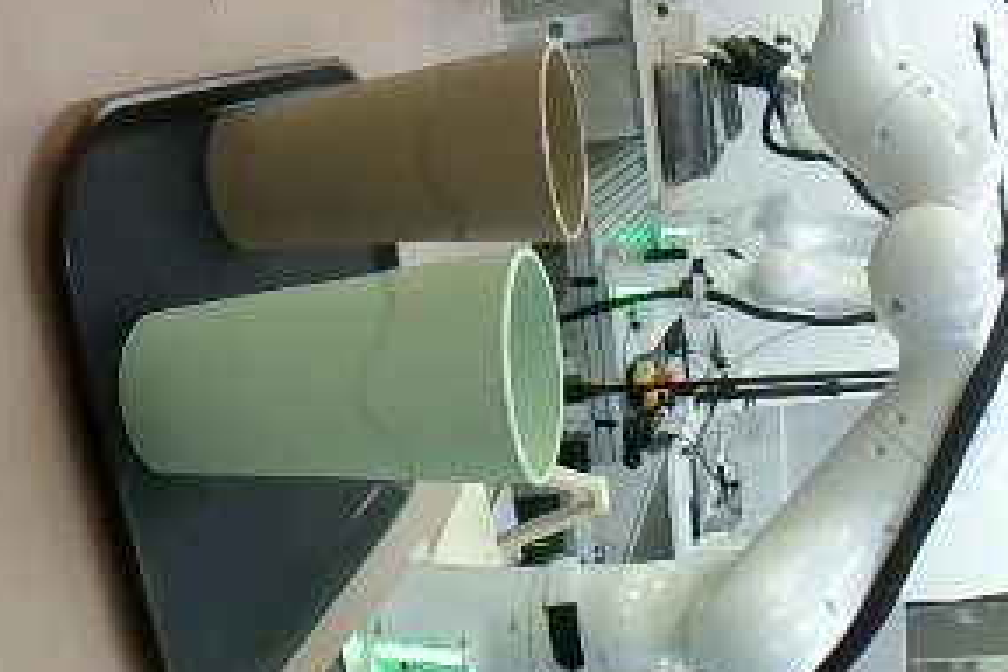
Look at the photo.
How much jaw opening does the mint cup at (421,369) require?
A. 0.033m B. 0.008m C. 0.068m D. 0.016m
C. 0.068m
